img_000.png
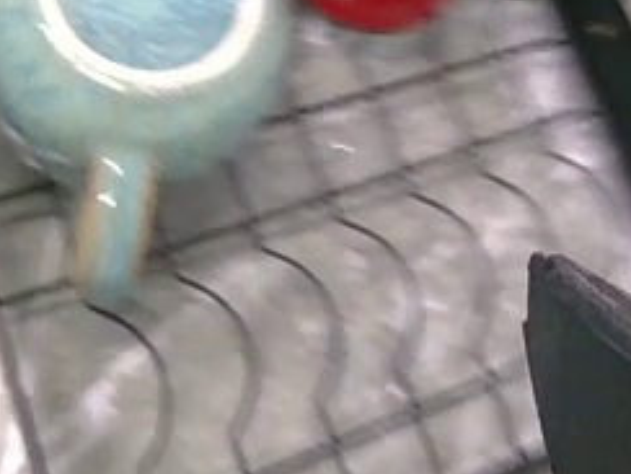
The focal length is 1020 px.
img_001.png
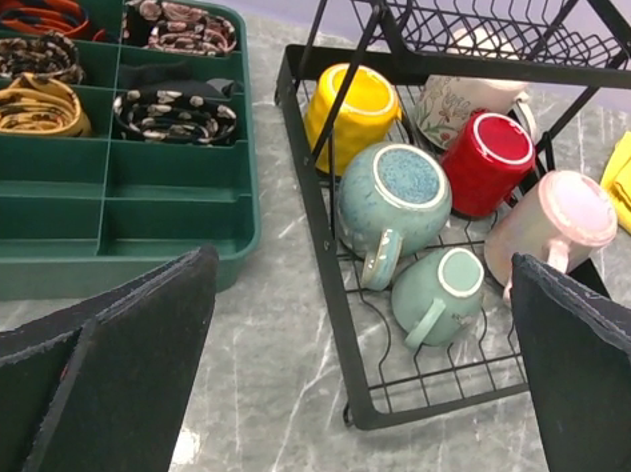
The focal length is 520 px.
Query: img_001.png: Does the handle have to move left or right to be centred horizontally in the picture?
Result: Left
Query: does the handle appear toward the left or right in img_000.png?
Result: Left
